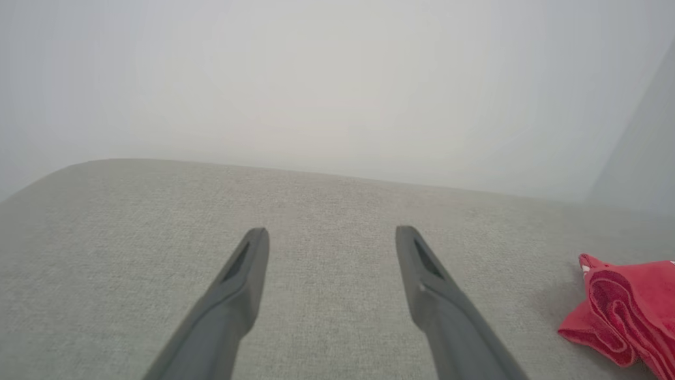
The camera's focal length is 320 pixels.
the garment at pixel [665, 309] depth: 24.8 cm
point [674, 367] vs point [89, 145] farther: point [89, 145]
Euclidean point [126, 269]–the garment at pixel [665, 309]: 44.7 cm
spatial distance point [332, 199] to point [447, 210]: 14.8 cm
